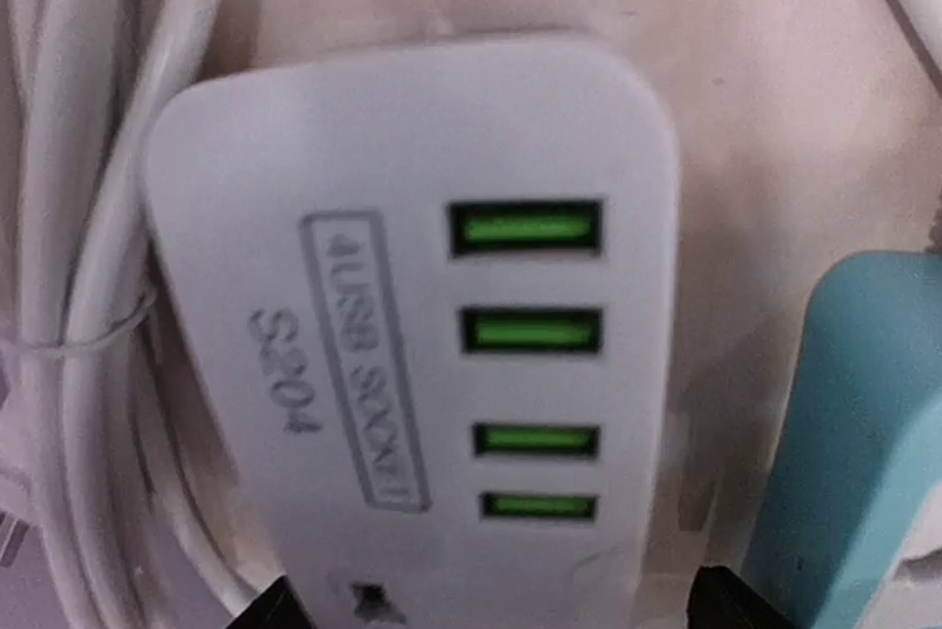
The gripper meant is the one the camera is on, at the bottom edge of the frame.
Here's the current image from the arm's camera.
In image space, the end effector points at the white power strip at (418, 238) after moving up.
Centering the tool tip on the white power strip at (418, 238) calls for a sideways translation of 8 millimeters left.
